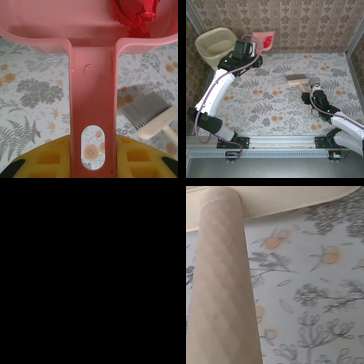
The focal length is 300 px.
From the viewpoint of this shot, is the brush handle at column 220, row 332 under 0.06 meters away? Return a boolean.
False

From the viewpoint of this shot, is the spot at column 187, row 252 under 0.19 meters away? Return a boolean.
False

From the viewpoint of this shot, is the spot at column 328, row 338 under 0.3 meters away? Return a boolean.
True

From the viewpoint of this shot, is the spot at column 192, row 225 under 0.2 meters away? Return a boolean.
True

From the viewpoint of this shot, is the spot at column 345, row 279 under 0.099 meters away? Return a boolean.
False

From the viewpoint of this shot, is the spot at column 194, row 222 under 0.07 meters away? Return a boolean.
False

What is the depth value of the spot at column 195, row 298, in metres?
0.096 meters.

